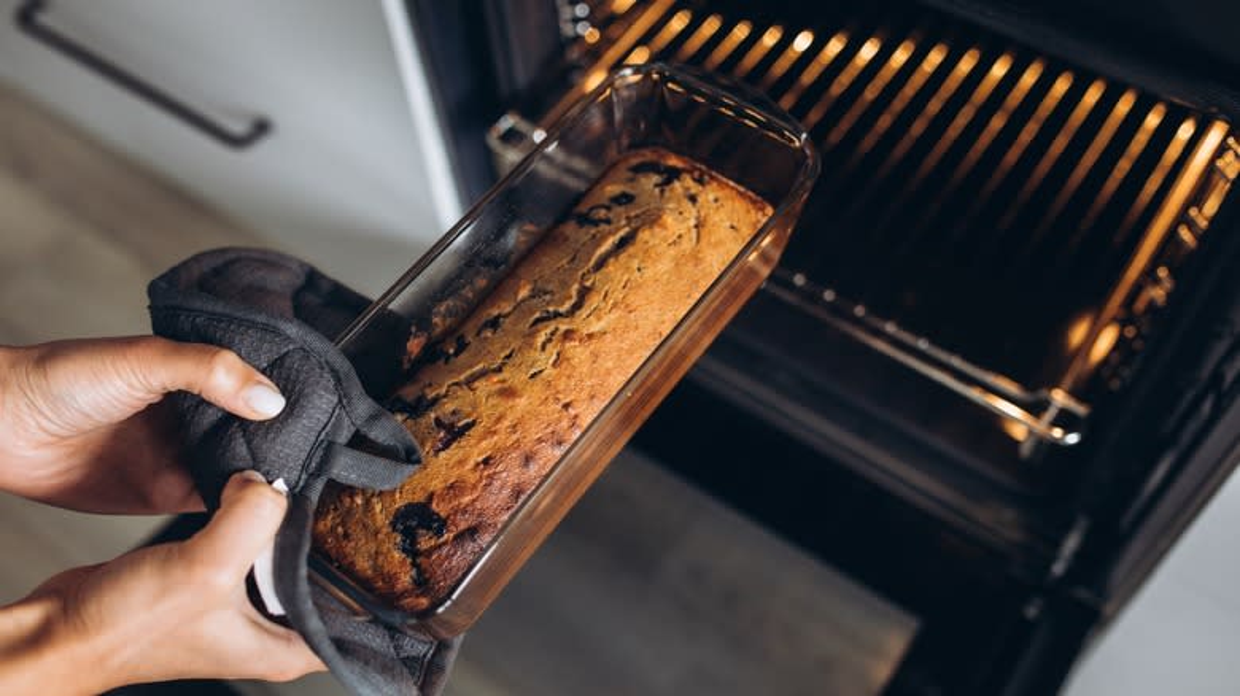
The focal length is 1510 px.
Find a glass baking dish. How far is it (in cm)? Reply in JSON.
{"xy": [520, 226], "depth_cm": 64.2}
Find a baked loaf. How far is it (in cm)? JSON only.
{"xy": [538, 369], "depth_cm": 59.3}
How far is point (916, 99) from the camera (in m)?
0.81
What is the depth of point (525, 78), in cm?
80.2
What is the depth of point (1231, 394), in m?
0.61
